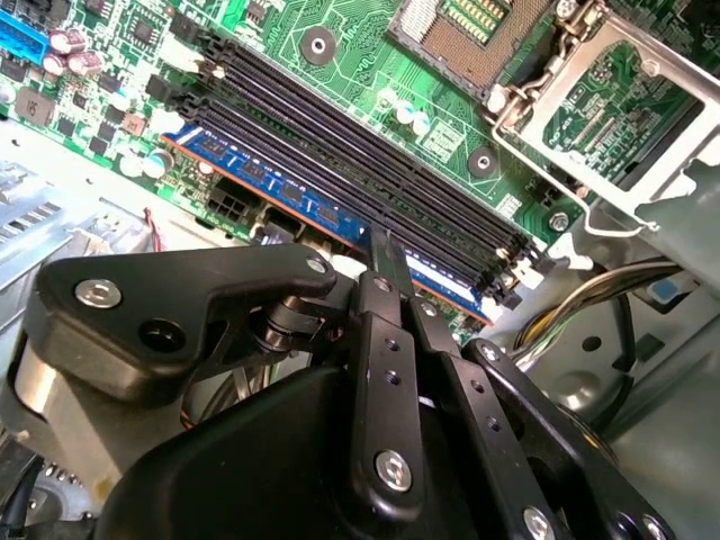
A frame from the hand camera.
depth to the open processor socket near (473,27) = 15.2 cm
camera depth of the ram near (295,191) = 16.4 cm
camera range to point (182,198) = 17.7 cm
